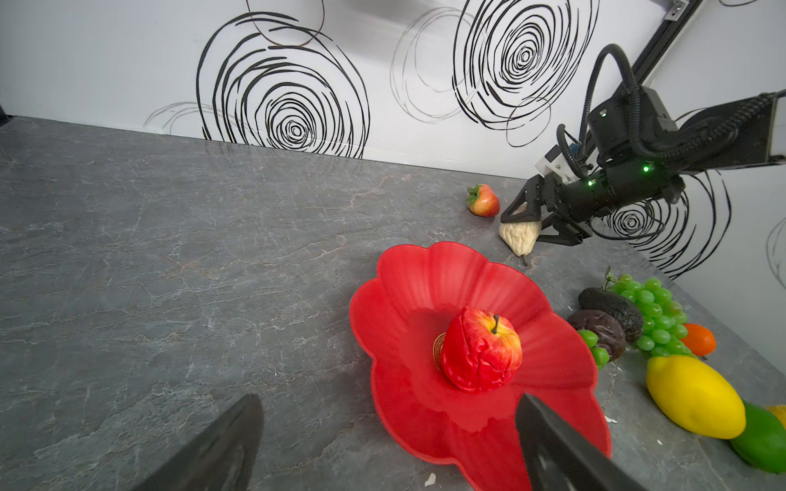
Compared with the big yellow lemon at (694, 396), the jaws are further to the left in the image.
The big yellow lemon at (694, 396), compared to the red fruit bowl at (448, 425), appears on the right side in the image.
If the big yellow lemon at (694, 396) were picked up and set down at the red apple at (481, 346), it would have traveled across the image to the left.
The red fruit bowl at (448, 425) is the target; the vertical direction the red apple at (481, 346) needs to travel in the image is down.
